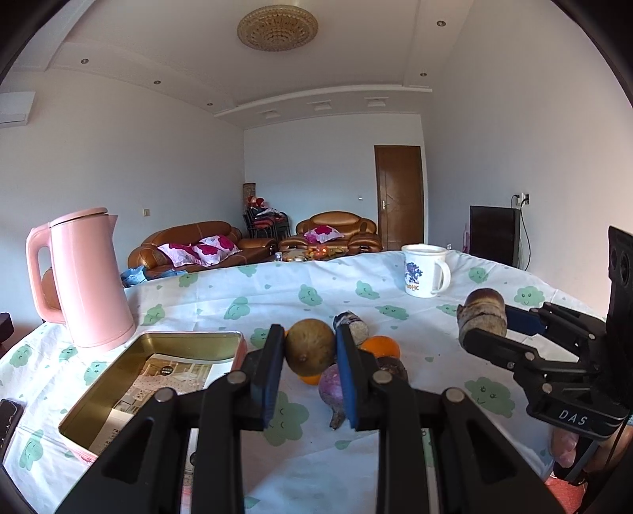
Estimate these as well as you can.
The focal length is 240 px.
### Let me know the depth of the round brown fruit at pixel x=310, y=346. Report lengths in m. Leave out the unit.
0.11

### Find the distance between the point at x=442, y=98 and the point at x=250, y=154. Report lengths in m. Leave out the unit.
3.67

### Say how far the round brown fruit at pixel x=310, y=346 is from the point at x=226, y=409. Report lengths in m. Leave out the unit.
0.05

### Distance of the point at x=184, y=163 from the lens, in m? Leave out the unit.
2.93

